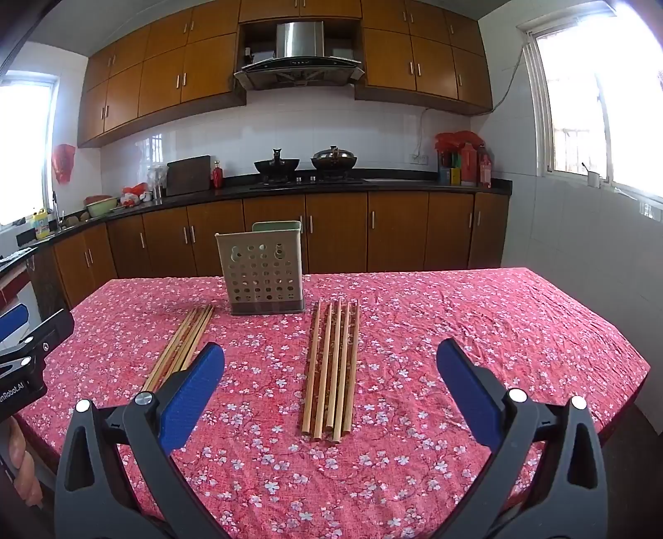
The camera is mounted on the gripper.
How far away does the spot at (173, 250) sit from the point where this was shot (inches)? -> 57.6in from the camera.
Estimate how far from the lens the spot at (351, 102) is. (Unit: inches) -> Close to 68.9in.
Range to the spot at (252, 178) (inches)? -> Its depth is about 73.8in.
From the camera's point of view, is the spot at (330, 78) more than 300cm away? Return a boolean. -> False
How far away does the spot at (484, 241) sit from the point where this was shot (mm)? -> Around 1674mm.
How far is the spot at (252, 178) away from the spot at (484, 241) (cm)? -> Around 185.7cm, point to point.
